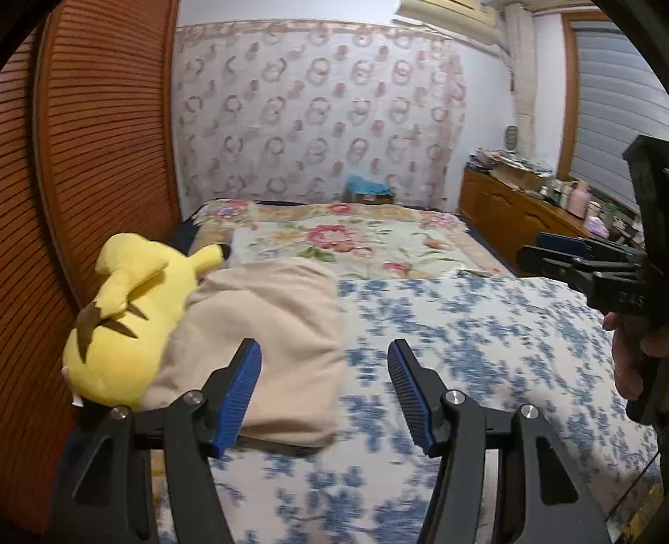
Which has the lower depth value, the yellow plush toy seen at (x=127, y=308) or the folded beige garment seen at (x=266, y=335)?
The folded beige garment.
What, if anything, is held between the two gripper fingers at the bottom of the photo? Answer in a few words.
Nothing, it is empty
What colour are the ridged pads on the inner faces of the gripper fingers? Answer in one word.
Blue
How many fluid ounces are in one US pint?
There are 16 US fluid ounces in one US pint.
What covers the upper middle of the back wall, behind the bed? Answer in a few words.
A patterned curtain
